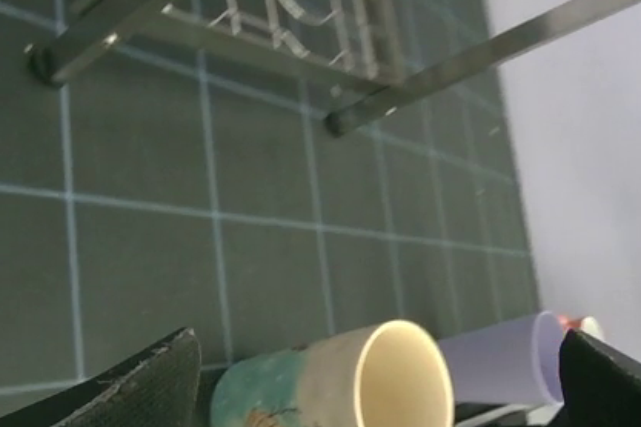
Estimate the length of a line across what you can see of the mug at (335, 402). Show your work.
Real size ≈ 15.7 cm
Endpoints: (212, 402), (452, 402)
Size in the image = 452 - 212 = 240 px
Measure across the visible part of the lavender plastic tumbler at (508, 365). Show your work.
Real size ≈ 7.3 cm
Endpoints: (497, 324), (518, 403)
Size in the image = √((518 - 497)² + (403 - 324)²) = 82 px
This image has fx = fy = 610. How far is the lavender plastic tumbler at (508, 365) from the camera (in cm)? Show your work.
Distance = focal length · real size / size in the image = 610 · 7.3 / 82 = 54.3 cm
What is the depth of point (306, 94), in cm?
54.3
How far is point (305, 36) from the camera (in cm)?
55.6
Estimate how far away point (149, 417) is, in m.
0.117
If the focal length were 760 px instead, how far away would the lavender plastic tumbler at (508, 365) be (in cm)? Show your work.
Distance = focal length · real size / size in the image = 760 · 7.3 / 82 = 67.7 cm
